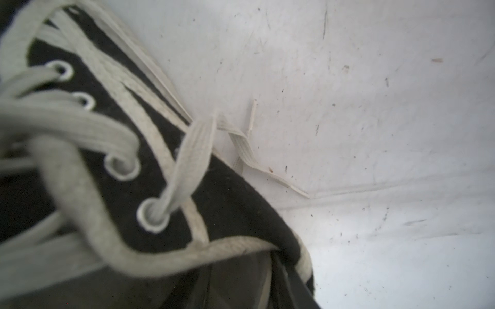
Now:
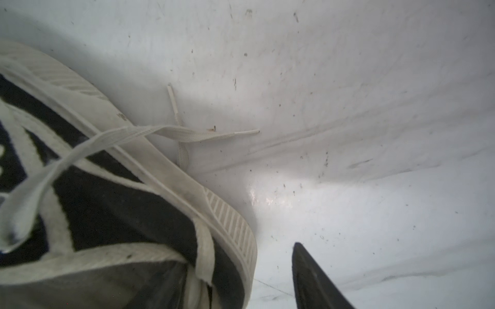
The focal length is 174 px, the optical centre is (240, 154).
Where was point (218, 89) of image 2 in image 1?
[299, 131]
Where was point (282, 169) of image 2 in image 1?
[343, 217]
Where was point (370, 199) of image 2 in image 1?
[417, 257]
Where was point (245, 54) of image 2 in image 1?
[333, 104]
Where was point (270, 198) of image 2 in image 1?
[324, 245]
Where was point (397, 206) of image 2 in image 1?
[439, 266]
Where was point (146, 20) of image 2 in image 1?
[243, 51]
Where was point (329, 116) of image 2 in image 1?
[396, 175]
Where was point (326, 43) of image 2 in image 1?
[408, 109]
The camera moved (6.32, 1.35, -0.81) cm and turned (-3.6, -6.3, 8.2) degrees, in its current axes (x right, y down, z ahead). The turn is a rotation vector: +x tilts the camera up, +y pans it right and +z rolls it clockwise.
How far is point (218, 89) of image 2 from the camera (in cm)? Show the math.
Same point in image 1: (299, 131)
Lens distortion: small
Corrected for the turn = (299, 131) rotated by (3.6, 6.3, -8.2) degrees = (317, 108)
Parallax in x = 317 - 218 = 99 px
Pixels from centre = 317 - 240 = 77 px
Depth = (focal length * move right - pixels from centre * move ahead) / parallax = (174 * 6.32 - 77 * (-0.81)) / 99 = (1099.68 - (-62.37)) / 99 = 1162.05 / 99 = 11.7 cm
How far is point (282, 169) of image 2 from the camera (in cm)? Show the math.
Same point in image 1: (343, 217)
Lens distortion: small
Corrected for the turn = (343, 217) rotated by (3.6, 6.3, -8.2) degrees = (376, 192)
Parallax in x = 376 - 282 = 94 px
Pixels from centre = 376 - 240 = 136 px
Depth = (focal length * move right - pixels from centre * move ahead) / parallax = (174 * 6.32 - 136 * (-0.81)) / 94 = (1099.68 - (-110.16)) / 94 = 1209.84 / 94 = 12.9 cm
